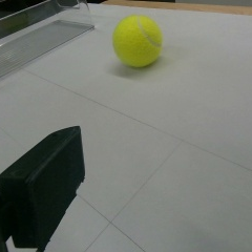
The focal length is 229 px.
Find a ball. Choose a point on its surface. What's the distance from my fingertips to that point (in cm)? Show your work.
Where the fingertips would meet: pixel (178, 139), depth ~ 11.2 cm
Ball: pixel (138, 41), depth ~ 28.3 cm
Ahead = object depth - fingertip depth = 28.3 - 11.2 = 17.1 cm
Right of the fingertips ~ -3.6 cm
Down from the fingertips ~ -11.1 cm
Total distance = sqrt(ahead**2 + right**2 + down**2) = sqrt(17.1**2 + (-3.6)**2 + (-11.1)**2) = 20.7 cm
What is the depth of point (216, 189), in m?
0.17
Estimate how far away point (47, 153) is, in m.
0.07
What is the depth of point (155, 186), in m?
0.18
